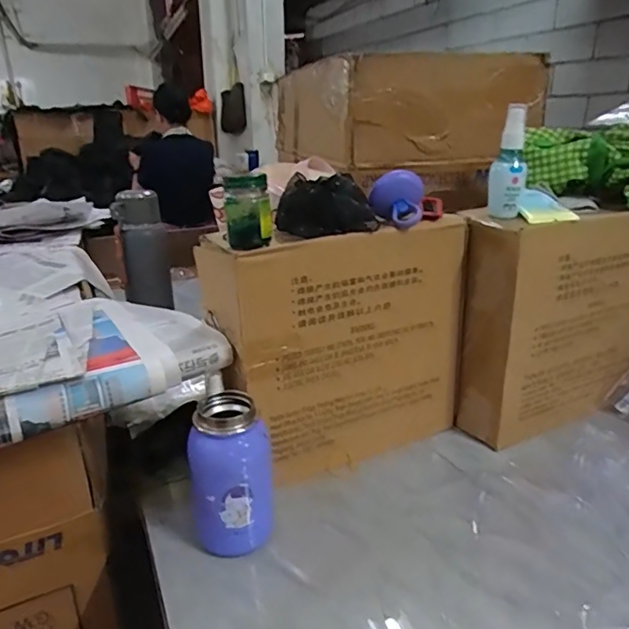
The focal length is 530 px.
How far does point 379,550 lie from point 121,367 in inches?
11.68

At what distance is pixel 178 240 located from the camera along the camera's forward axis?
1.017m

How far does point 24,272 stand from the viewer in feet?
3.073

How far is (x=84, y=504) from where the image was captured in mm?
574

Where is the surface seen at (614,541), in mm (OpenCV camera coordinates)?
(274, 208, 486)

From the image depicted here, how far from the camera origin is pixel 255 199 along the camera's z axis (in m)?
0.503

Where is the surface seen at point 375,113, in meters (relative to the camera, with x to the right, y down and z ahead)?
(0.089, -0.293, 0.776)

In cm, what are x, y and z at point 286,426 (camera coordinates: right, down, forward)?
(-3.0, 12.2, 57.9)

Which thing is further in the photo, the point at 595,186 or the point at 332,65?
the point at 332,65

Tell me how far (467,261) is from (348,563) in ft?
1.173

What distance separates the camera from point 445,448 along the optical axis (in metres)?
0.650

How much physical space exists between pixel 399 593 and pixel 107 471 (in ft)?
1.185

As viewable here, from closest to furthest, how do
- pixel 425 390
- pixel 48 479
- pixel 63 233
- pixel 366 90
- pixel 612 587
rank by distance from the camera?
pixel 612 587 → pixel 48 479 → pixel 425 390 → pixel 366 90 → pixel 63 233

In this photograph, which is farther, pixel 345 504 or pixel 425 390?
pixel 425 390

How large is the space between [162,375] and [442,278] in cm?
32.7

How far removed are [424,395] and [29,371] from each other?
0.435 m

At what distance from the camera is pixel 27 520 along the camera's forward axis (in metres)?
0.550

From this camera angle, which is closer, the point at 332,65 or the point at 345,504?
the point at 345,504

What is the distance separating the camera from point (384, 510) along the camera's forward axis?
55.4 cm

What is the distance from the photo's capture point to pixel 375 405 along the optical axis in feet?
2.056

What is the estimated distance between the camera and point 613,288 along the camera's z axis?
674 millimetres

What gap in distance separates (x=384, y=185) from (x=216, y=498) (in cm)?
36.2

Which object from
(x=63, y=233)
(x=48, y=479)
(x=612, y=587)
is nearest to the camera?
(x=612, y=587)
